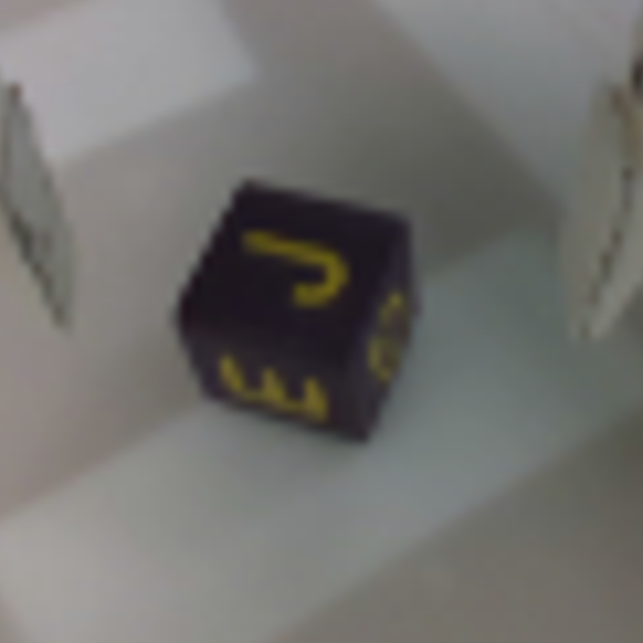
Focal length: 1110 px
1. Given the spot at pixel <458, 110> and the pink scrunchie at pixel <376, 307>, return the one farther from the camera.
I can't find the pink scrunchie in this picture.
2. Distance from the spot at pixel <89, 563> to the purple block at pixel <300, 321>? Roughly is fine.
65 mm or so.
3. Find the depth of the spot at pixel <542, 89>. Roughly is fine.
281 mm or so.
